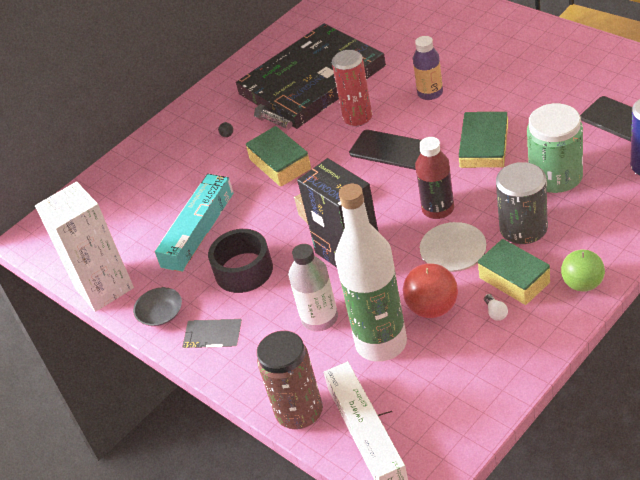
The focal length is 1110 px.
How far is the bulb near (495, 308) from where the picture was taken? Use a full sentence.
The bulb near (495, 308) appears at a camera distance of 1.59 metres.
How far from the box near (305, 75) is the bottle near (369, 282)? Use a full sentence.
As the crow flies, the bottle near (369, 282) to the box near (305, 75) is 0.68 metres.
How far does the camera sit from the box near (305, 75)? Use a full sentence.
The box near (305, 75) is at a depth of 2.05 metres.
The bottle near (369, 282) is less than 0.67 metres from camera, true?
No
Work out how far the spot at (84, 34) is from the camera's viewpoint. Use a full sentence.
The picture puts the spot at (84, 34) at a depth of 1.89 metres.
How far away does the spot at (288, 333) sit from the point where this was shot? Use a full sentence.
The spot at (288, 333) lies at roughly 1.47 metres from the camera.
How far back from the lens is the spot at (568, 441)? Use a full sentence.
Looking through the camera, the spot at (568, 441) is about 2.20 metres away.
